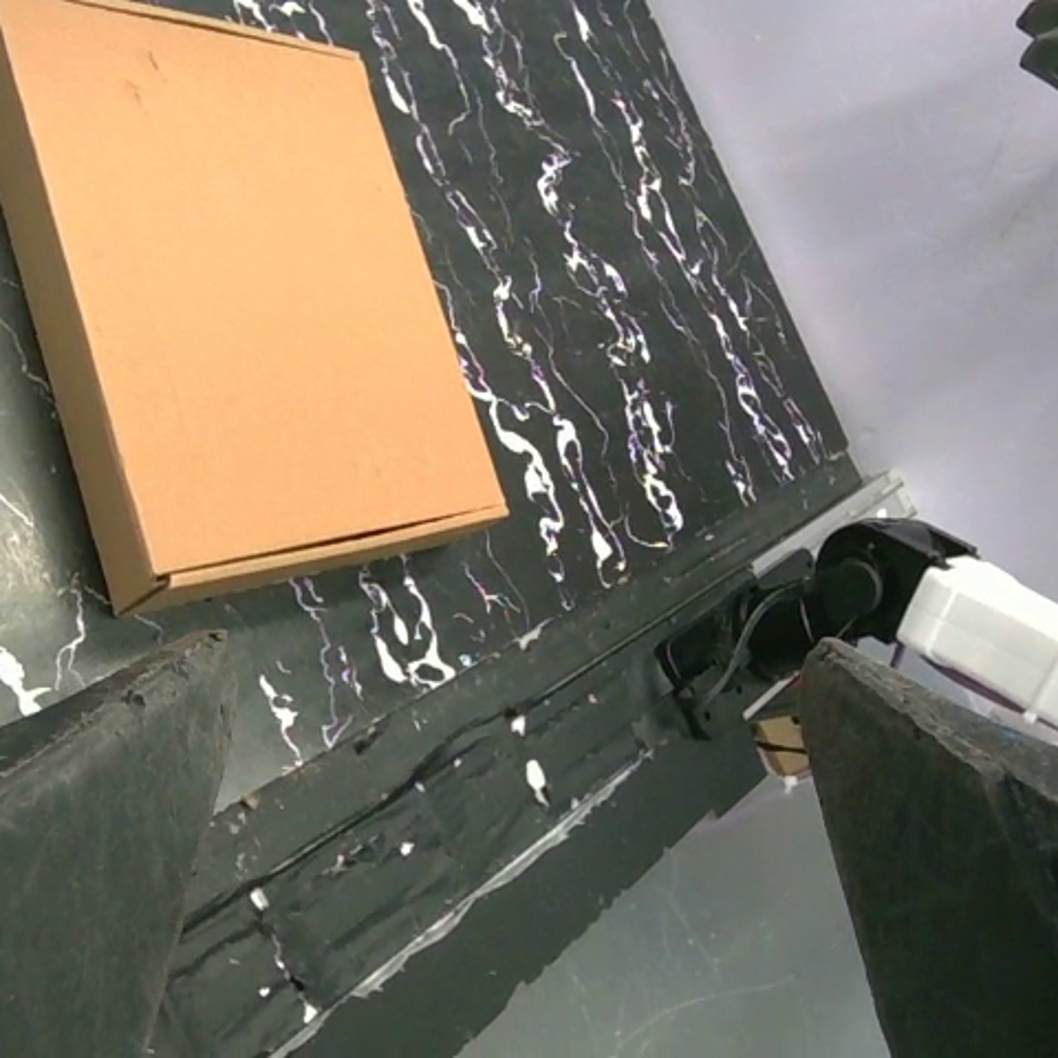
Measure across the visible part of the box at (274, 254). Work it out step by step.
True size ≈ 18.9 cm
Opposite edges: (35, 321), (411, 216)
Size in the image = sqrt((411 - 35)^2 + (321 - 216)^2) = 390 px
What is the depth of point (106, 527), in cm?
38.4
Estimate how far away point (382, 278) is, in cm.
47.0
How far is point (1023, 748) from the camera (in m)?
0.097
